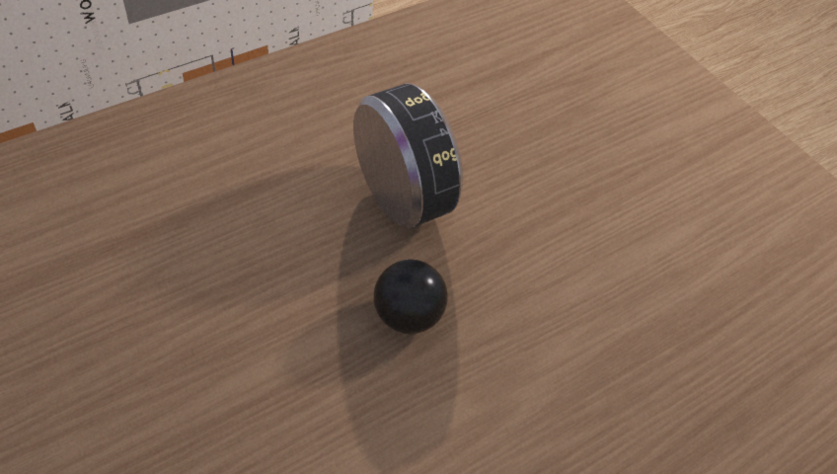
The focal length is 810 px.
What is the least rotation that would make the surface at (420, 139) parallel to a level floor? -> Approx. 31°.
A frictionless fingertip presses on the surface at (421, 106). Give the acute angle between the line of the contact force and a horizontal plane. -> Approx. 87°.
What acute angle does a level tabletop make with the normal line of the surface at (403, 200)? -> Approx. 0°.
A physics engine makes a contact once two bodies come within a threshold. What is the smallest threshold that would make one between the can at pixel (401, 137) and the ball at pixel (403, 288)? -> Approx. 0.027 metres.
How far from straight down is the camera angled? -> Approx. 38°.
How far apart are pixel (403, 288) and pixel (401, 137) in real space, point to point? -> Approx. 0.086 metres.
